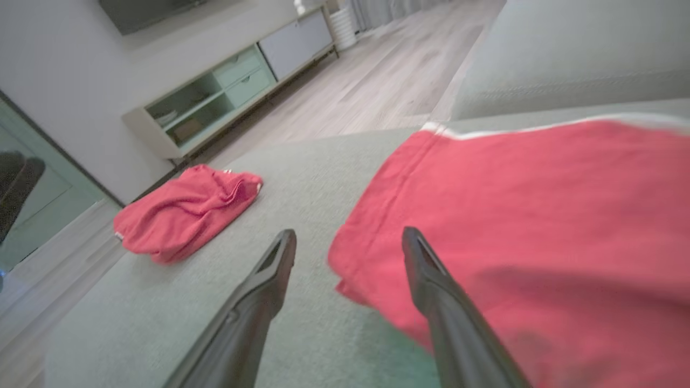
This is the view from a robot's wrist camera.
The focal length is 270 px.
<question>Which of the spot at (624, 81) and the spot at (373, 365) is the camera farther from?</question>
<answer>The spot at (624, 81) is the farther one.</answer>
<question>What's the z-distance of the spot at (135, 369) from the camera?</question>
<answer>Depth: 22.7 cm.</answer>
<question>dist the spot at (94, 162) to the spot at (624, 81)?</question>
<answer>Straight line: 234.5 cm.</answer>
